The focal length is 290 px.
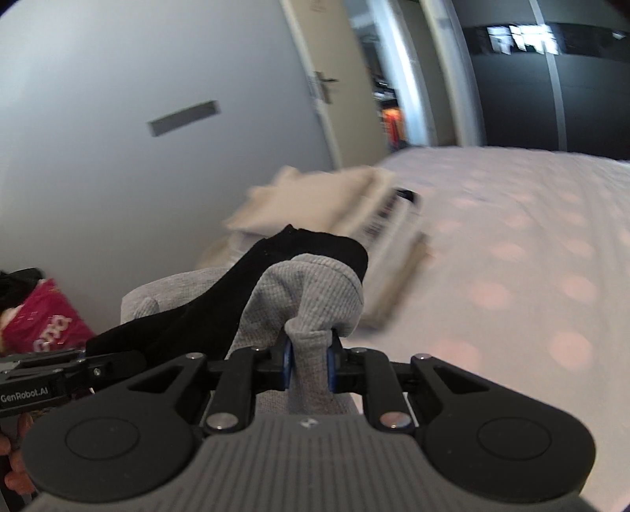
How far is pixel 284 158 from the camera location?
184.2 cm

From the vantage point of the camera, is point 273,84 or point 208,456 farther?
point 273,84

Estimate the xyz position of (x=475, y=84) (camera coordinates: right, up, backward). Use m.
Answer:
(1.246, 1.390, -1.672)

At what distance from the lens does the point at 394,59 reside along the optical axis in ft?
9.38

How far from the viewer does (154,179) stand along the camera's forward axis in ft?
4.33

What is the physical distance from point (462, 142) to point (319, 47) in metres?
1.34

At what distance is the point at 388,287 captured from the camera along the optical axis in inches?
18.41

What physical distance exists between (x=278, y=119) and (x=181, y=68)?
730 mm

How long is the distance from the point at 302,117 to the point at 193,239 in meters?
1.12

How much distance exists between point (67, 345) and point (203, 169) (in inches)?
45.09

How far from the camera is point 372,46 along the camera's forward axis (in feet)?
10.04

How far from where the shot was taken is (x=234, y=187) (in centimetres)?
164.7

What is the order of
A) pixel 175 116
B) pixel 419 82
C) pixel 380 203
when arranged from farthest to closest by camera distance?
pixel 419 82 > pixel 175 116 > pixel 380 203

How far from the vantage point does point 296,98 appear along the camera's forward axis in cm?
180.3

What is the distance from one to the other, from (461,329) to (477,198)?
0.53 m

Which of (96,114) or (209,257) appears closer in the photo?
(209,257)

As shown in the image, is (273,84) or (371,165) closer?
(273,84)

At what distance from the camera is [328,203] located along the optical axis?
0.42m

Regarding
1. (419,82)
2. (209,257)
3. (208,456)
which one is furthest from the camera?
(419,82)

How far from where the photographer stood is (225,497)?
1.37 inches

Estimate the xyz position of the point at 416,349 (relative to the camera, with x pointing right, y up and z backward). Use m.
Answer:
(0.151, -0.120, -0.396)

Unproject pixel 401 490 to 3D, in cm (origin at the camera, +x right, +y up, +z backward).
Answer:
(1.5, -3.7, -3.7)

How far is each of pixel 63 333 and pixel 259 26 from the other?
2.10m
